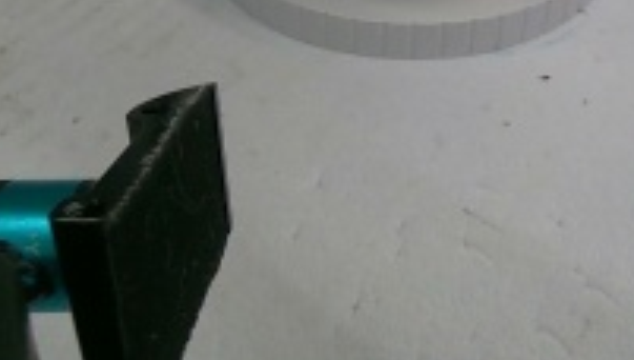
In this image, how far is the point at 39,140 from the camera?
0.21m

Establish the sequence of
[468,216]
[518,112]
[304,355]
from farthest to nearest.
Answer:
[518,112] → [468,216] → [304,355]

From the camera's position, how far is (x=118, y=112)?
0.22 metres

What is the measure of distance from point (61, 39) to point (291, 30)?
0.264ft

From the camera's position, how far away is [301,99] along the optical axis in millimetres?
219

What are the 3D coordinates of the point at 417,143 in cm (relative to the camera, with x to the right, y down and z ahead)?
(3.1, -1.1, 20.4)

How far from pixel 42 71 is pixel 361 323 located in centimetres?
14.1

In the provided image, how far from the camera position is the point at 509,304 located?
16.7 cm

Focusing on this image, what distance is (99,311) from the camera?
0.08 meters

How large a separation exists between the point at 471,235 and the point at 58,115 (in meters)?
0.13

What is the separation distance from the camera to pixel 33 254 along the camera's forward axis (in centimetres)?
8.5

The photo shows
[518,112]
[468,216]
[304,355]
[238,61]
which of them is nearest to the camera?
[304,355]

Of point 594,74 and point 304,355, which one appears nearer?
point 304,355

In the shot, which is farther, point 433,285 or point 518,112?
point 518,112

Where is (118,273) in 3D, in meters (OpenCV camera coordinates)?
(-0.022, 0.010, 0.080)

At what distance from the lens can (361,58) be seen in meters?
0.23

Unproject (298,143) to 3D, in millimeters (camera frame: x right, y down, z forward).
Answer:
(-5, -11, 207)

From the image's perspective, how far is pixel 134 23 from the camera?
250 millimetres

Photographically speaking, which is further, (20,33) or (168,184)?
(20,33)

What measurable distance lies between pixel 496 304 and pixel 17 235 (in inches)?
4.61

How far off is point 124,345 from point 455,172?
0.13 metres

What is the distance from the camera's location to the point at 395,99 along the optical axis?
0.22 meters

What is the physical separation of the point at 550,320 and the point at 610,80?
0.311 feet
